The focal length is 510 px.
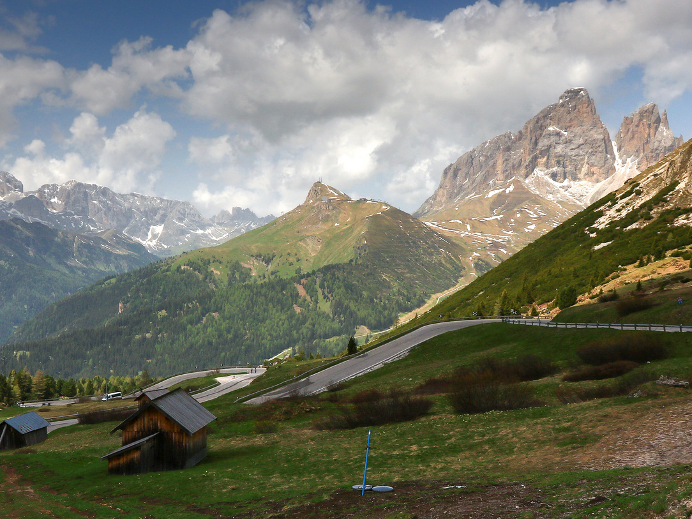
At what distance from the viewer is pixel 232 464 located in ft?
140

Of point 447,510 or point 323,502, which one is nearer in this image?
point 447,510

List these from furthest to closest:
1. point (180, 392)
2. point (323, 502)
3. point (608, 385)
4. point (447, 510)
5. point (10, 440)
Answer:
point (10, 440)
point (180, 392)
point (608, 385)
point (323, 502)
point (447, 510)

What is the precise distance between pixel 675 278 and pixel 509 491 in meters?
67.9

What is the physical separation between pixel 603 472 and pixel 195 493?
26.5 meters

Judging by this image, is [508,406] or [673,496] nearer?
[673,496]

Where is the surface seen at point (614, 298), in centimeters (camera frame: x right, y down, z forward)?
(4073, 607, 7727)

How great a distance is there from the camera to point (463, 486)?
25.3 metres

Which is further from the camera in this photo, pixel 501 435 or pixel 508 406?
pixel 508 406

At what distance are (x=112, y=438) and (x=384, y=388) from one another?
120 feet

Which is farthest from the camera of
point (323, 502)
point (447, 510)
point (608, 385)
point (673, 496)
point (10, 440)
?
point (10, 440)

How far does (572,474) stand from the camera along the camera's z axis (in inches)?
929

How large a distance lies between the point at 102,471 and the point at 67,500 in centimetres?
863

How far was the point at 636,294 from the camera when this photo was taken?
73.4 m

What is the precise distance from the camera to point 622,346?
164ft

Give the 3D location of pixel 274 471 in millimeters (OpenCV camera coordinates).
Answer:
(-5308, 15813, 37356)

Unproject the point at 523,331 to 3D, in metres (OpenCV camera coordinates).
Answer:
(25.30, 10.46, 72.58)

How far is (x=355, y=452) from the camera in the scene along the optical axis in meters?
37.9

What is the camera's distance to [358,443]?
1600 inches

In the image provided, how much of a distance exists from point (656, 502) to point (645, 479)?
4992 millimetres

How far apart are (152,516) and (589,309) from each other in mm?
63744

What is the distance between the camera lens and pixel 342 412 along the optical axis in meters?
56.2

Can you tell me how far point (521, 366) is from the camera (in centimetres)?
5630
